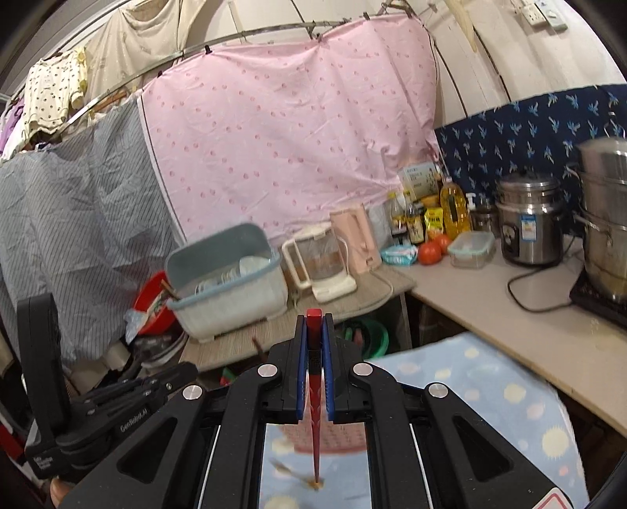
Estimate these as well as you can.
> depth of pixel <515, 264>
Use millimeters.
577
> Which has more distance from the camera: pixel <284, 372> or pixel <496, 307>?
pixel <496, 307>
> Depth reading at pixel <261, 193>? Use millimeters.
905
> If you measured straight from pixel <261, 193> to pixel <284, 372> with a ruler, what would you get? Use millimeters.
904
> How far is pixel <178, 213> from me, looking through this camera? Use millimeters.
840
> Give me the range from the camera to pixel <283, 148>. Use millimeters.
878
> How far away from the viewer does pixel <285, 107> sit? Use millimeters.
835
